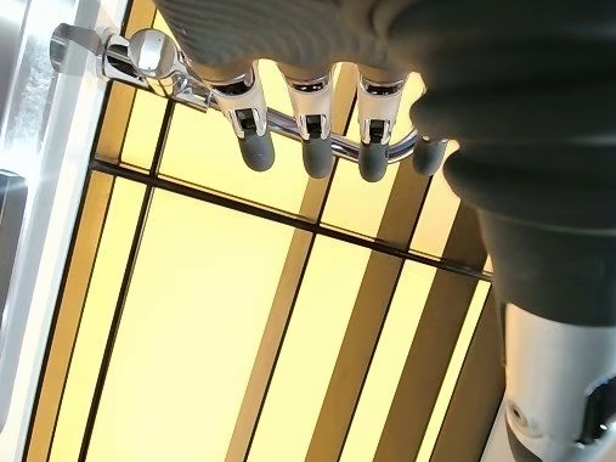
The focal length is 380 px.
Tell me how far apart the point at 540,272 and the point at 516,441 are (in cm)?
4.7

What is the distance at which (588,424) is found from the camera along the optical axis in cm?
6.8

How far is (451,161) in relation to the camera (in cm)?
6.2

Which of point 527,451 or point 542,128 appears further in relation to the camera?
point 527,451

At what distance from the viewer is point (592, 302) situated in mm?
54

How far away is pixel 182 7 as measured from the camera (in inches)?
3.11

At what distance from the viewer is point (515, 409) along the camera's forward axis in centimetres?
7.3

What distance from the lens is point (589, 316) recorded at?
5.6 centimetres

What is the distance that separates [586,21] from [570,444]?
76 millimetres

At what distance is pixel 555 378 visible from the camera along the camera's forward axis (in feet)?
0.212

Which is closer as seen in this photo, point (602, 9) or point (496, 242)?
point (602, 9)

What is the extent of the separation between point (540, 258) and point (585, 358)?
22mm

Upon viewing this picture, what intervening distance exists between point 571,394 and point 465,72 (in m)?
0.060

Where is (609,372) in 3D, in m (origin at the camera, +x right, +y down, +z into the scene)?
(0.053, 0.025, 0.061)

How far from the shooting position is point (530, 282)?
0.192ft

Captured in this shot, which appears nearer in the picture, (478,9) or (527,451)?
(478,9)

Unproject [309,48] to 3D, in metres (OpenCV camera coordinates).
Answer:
(0.001, -0.038, 0.083)

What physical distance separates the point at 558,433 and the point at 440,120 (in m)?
0.066

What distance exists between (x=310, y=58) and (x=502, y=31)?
50mm

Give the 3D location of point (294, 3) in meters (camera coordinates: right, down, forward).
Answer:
(-0.002, -0.040, 0.070)

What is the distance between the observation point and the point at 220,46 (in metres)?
0.090
